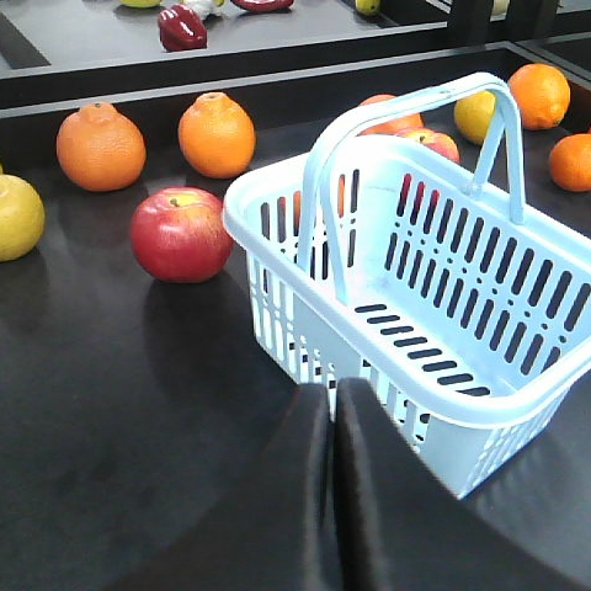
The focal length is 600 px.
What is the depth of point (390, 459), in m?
0.09
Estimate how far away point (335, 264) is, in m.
0.36
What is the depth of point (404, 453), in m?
0.09
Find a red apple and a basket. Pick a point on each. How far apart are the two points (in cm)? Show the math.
Red apple: at (181, 243), depth ≈ 54.4 cm
Basket: at (414, 277), depth ≈ 58.7 cm
Difference in the image plane ≈ 21.7 cm
Depth difference = 58.7 − 54.4 = 4.3 cm
Straight-line distance = √(difference in the image plane² + depth difference²) = √(21.7² + 4.3²) = 22.1 cm
